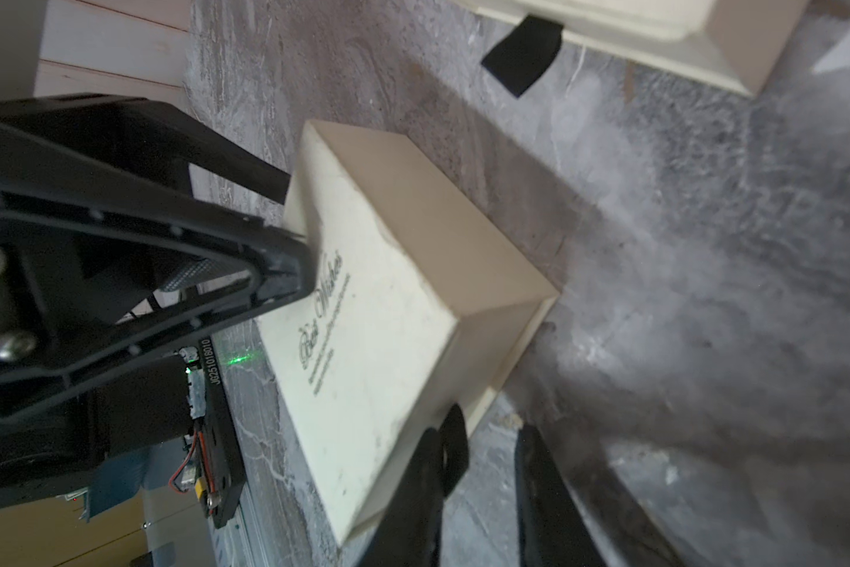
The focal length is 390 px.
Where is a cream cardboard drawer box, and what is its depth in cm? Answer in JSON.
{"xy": [413, 327], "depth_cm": 7.8}
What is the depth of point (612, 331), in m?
0.088
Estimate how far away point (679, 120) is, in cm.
7.8
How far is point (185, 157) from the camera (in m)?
0.132
